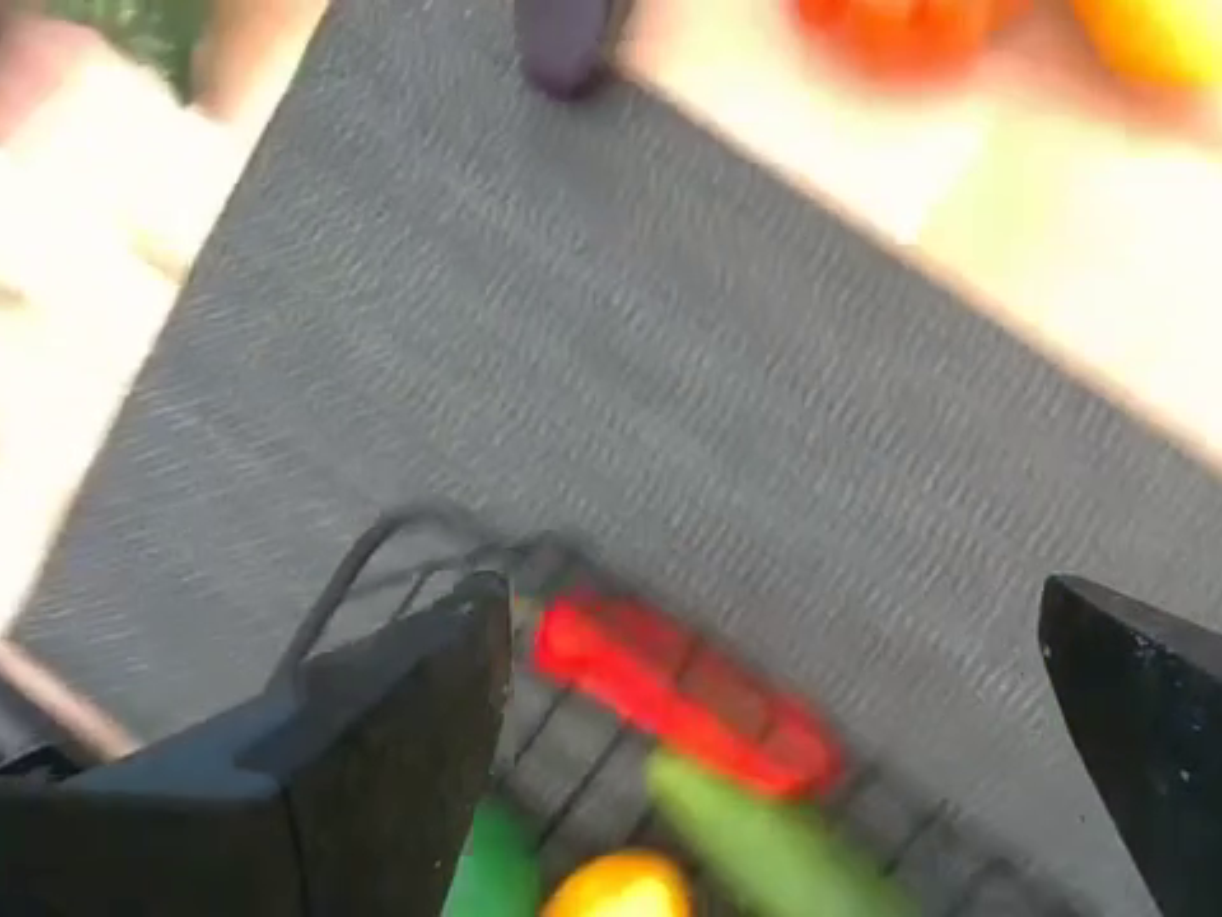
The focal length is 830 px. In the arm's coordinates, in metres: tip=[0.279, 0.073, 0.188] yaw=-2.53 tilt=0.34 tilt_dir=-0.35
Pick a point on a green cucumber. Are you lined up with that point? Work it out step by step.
Green cucumber: at (795, 874)
Spot straight below the gripper: (847, 469)
Offset right in the image ≈ -0.014 m
Offset up in the image ≈ -0.142 m
Image right, in the arm's axes = (cos(yaw), sin(yaw)) = (cos(-2.53), sin(-2.53)) = (-0.819, -0.574)
Image up, in the arm's axes = (-sin(yaw), cos(yaw)) = (0.574, -0.819)
Move = offset right * image right + offset up * image up = -0.014 * (-0.819, -0.574) + (-0.142) * (0.574, -0.819) = (-0.070, 0.124) m
New position = tip + move = (0.279, 0.073) + (-0.070, 0.124) = (0.209, 0.197) m
Length of the move = sqrt((-0.070)^2 + 0.124^2) = 0.142 m
Lined up (within 0.02 m)? 0.142 >= 0.02, so no
